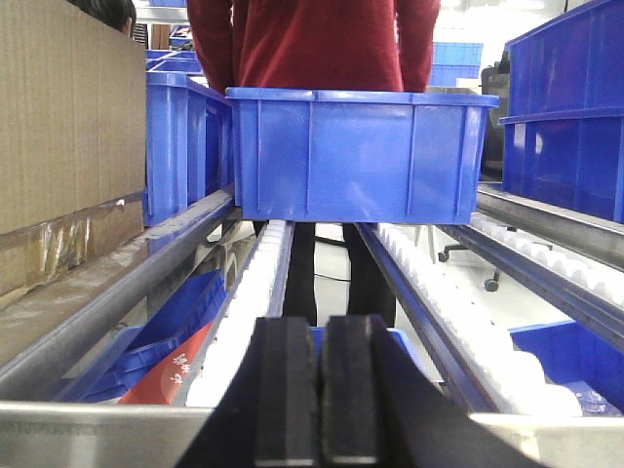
Q1. Any idea how wide the blue plastic bin at (361,156) is (inches)?
A1. 6.8 inches

Q2. What's the distance from my viewpoint to the red sweater at (312,43) (inches)?
A2. 34.4 inches

Q3. What is the longest measurement of the blue plastic bin at (361,156) (inches)?
A3. 13.0 inches

